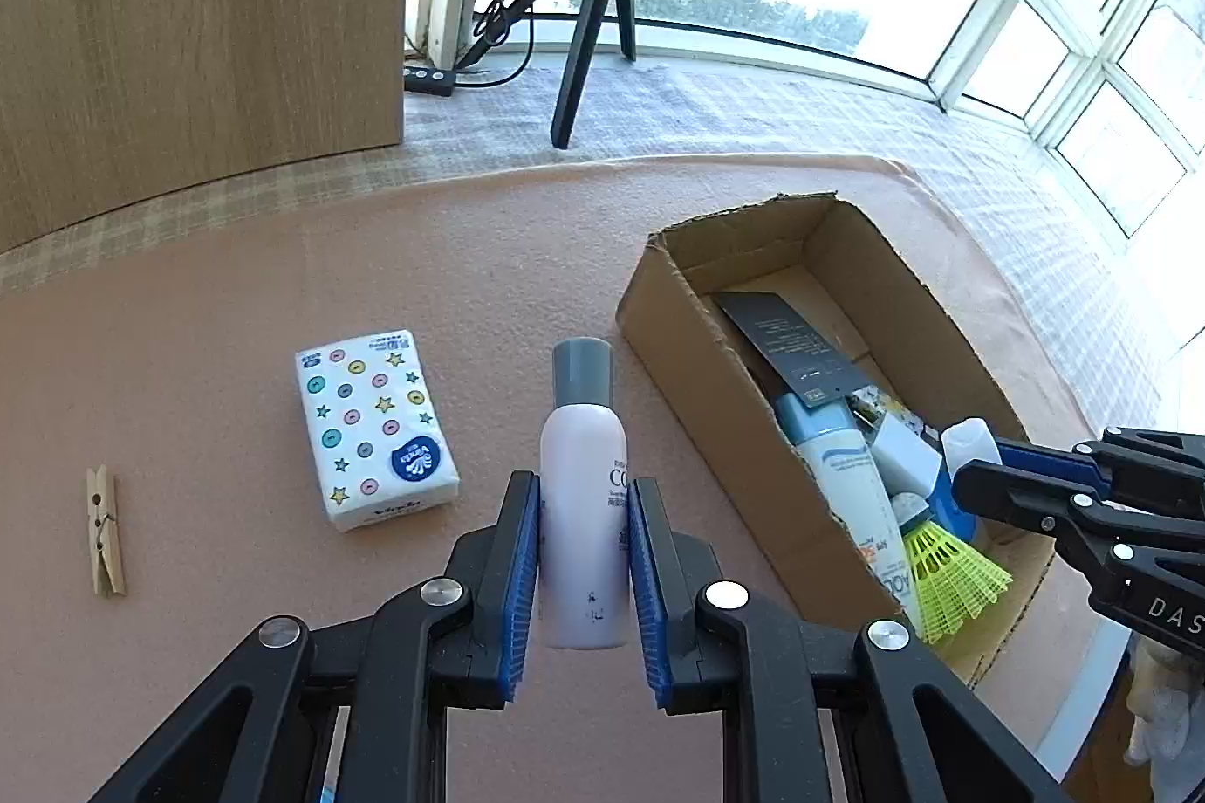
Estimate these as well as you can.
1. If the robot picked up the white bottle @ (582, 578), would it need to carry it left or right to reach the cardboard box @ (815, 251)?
Right.
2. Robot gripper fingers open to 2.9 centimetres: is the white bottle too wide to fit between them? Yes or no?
No.
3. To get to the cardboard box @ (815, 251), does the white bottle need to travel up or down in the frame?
Up.
